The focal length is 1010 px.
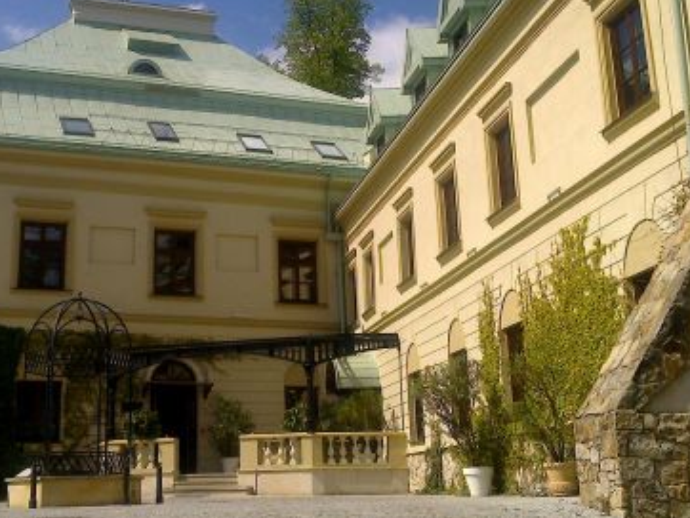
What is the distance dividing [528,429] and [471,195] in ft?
18.2

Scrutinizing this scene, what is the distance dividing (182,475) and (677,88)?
50.9ft

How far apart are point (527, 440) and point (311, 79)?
25201 mm

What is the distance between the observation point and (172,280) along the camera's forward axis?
88.3 feet

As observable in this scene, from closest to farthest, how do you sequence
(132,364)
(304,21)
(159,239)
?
1. (132,364)
2. (159,239)
3. (304,21)

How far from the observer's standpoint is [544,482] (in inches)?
608

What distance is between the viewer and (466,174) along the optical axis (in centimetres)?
1991

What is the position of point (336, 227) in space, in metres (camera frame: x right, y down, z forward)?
(-0.25, -0.90, 28.78)

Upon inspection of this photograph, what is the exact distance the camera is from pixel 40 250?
2566 cm

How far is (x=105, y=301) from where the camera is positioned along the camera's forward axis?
2590 centimetres

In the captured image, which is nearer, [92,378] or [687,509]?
[687,509]

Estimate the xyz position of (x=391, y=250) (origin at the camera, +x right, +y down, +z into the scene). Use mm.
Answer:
(1117, -222, 24900)

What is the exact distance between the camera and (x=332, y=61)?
39.3 meters

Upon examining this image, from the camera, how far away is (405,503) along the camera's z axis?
47.3 ft

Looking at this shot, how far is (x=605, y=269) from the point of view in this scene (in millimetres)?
14490

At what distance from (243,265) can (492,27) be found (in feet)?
38.9

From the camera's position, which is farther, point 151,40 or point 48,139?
point 151,40

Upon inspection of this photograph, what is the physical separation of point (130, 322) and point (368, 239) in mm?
6594

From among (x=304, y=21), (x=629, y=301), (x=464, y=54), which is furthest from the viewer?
(x=304, y=21)

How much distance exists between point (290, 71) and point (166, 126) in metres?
12.3

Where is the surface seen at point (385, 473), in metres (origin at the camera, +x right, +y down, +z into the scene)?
(0.75, 4.03, 19.70)

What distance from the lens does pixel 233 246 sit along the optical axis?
2750cm
